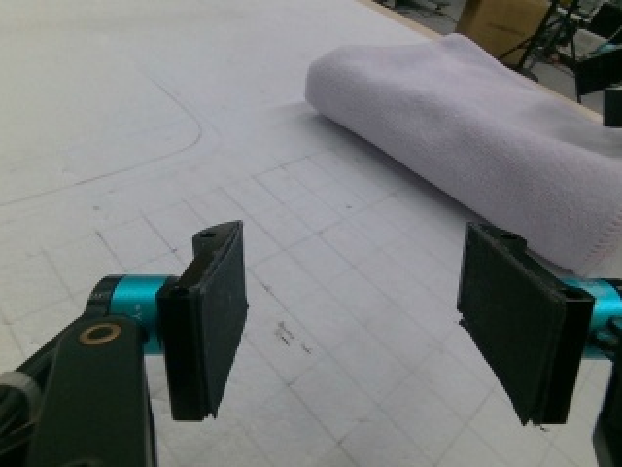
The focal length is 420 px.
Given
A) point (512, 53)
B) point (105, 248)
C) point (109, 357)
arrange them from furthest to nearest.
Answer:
point (512, 53) > point (105, 248) > point (109, 357)

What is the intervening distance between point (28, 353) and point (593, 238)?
220 millimetres

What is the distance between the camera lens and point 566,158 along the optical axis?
0.19 m

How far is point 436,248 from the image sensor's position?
0.675 feet

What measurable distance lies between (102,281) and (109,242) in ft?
0.29

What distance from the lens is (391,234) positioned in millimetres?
206

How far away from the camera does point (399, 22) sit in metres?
0.49

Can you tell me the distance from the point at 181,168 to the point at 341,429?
0.14 m

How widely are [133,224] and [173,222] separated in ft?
0.05

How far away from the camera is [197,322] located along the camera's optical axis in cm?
7.5

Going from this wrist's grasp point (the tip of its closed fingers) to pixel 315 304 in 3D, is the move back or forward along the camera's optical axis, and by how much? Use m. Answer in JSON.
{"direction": "forward", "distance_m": 0.052}

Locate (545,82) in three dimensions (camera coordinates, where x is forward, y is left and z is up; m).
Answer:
(2.467, -1.383, 0.890)

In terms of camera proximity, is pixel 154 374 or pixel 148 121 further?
pixel 148 121

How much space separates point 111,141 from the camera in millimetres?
212

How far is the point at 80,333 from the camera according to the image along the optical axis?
6.8cm

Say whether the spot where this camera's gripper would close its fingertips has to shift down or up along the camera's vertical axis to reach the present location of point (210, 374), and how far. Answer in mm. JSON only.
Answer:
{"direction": "down", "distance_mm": 19}

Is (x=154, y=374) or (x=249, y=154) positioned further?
(x=249, y=154)

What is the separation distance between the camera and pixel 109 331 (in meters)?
0.07

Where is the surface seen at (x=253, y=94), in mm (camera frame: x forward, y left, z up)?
(280, 38, 92)

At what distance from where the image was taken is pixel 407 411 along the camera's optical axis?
0.14 metres

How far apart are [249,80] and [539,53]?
9.472 feet

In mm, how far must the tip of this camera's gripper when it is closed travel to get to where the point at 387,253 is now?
86

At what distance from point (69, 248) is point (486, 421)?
16.4 centimetres

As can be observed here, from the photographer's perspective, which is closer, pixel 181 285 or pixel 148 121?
pixel 181 285

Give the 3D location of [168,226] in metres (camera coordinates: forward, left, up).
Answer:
(0.178, 0.060, 0.003)

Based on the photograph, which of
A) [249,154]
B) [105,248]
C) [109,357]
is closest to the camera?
[109,357]

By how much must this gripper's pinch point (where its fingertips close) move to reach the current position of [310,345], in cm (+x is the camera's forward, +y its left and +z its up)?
(3.8, 1.1, -3.3)
